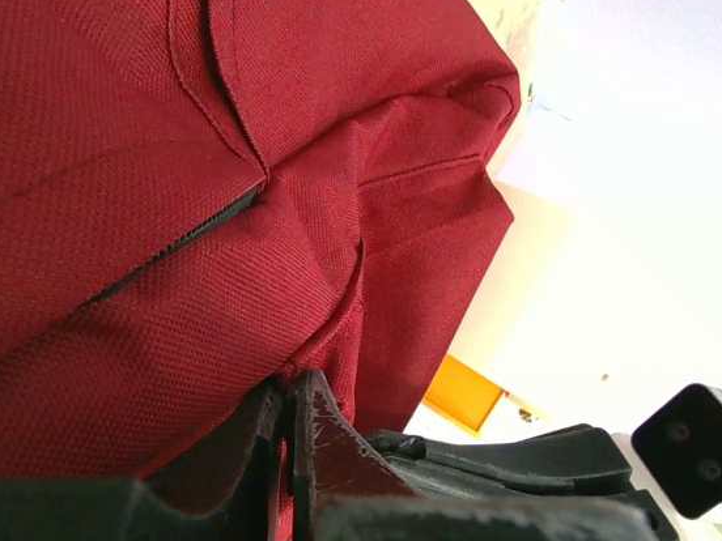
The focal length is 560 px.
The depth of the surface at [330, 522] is 0.032 metres.
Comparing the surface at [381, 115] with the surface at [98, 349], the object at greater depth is the surface at [381, 115].
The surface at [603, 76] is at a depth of 0.690 metres.
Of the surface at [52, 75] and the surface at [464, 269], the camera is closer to the surface at [52, 75].
